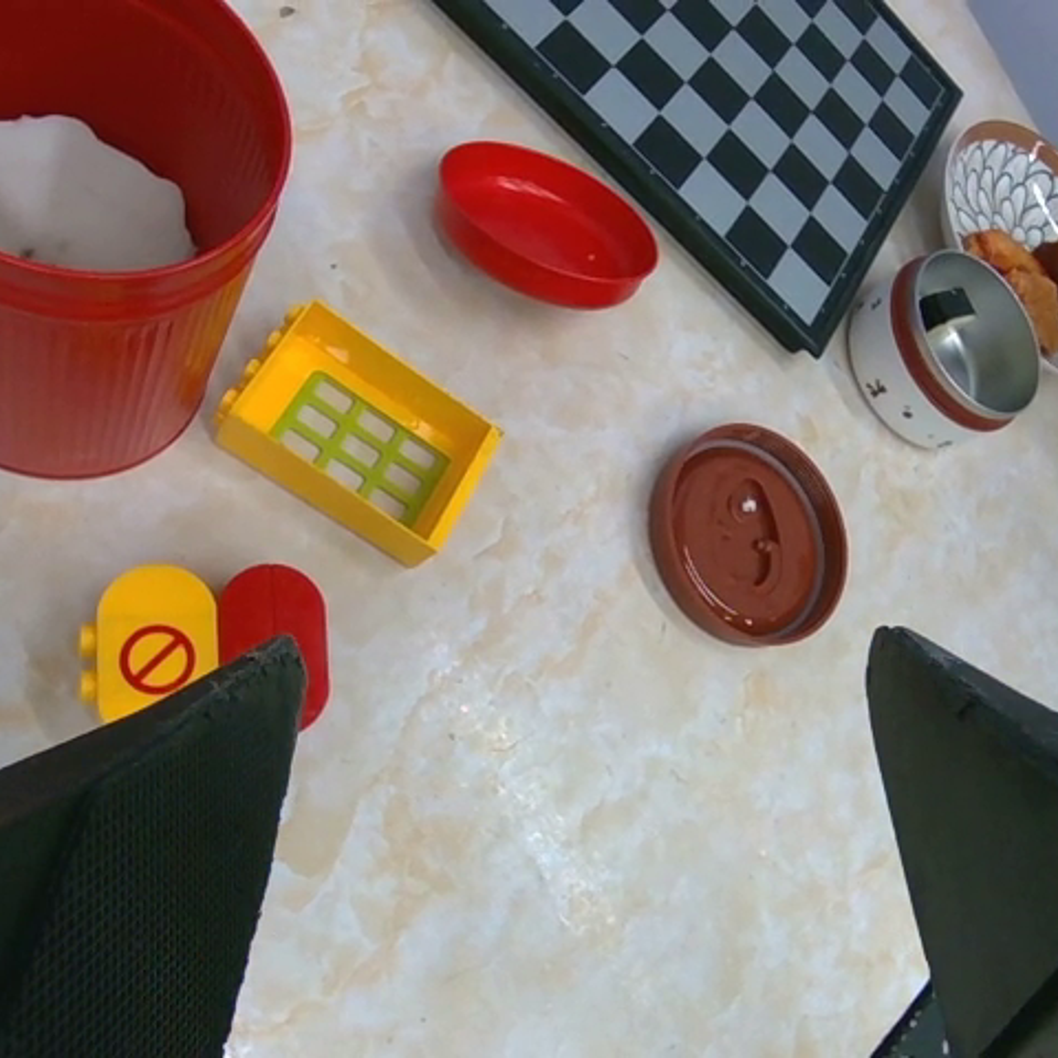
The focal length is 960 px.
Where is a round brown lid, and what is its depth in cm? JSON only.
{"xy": [748, 512], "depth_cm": 50.4}
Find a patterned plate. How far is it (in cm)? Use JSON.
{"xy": [1019, 192], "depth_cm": 70.2}
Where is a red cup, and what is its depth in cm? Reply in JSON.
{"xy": [51, 358], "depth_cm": 26.1}
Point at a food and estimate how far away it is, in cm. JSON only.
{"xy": [1039, 274], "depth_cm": 64.4}
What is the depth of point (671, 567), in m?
0.462
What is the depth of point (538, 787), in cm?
41.1
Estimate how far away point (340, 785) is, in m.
0.371
